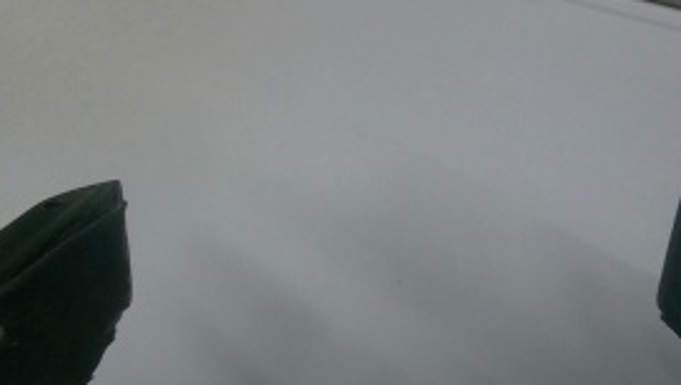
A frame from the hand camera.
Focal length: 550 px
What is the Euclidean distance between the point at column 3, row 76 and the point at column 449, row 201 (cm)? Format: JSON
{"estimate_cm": 20.5}
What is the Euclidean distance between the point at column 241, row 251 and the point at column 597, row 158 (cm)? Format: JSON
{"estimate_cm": 11.3}
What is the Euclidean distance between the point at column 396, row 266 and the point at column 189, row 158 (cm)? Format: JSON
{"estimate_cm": 8.5}
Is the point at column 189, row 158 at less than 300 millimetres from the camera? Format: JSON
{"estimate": true}
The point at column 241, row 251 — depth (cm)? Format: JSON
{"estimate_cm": 16.6}
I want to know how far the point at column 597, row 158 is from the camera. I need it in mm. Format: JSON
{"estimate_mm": 168}
